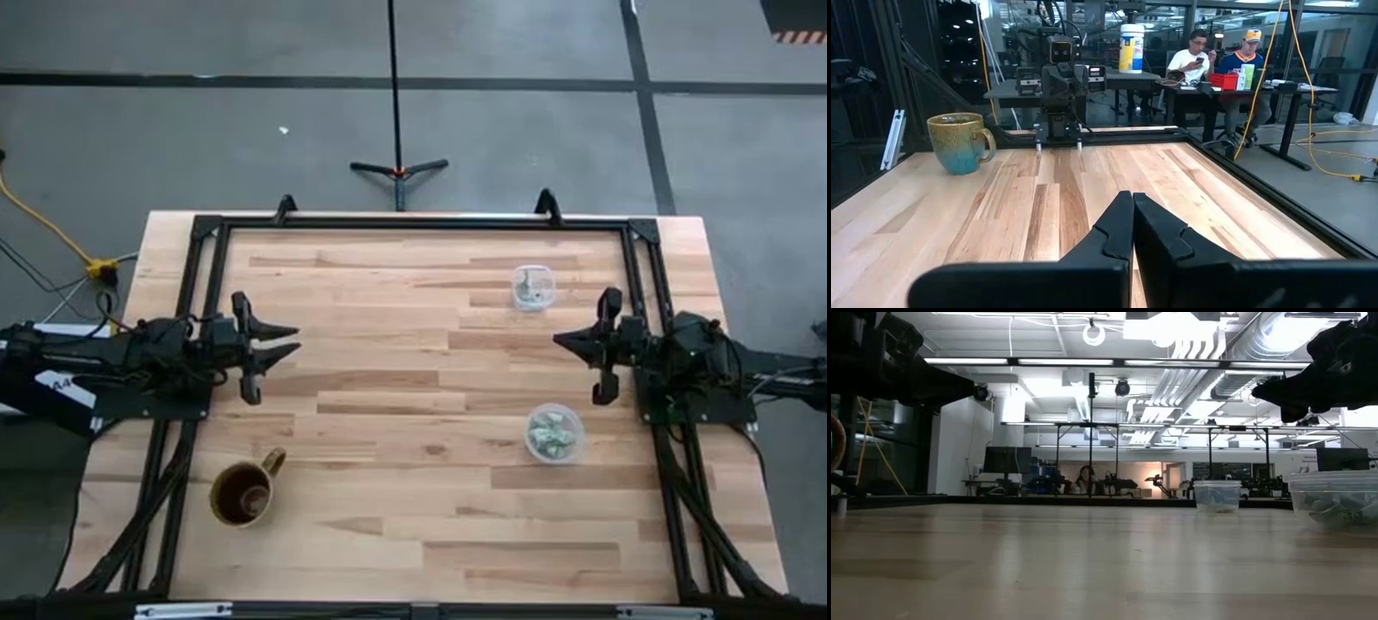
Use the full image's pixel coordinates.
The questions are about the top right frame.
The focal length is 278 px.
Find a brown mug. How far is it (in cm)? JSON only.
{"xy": [961, 142], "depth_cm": 52.1}
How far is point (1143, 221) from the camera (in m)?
0.082
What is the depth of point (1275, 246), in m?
0.371
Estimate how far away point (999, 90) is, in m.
1.299
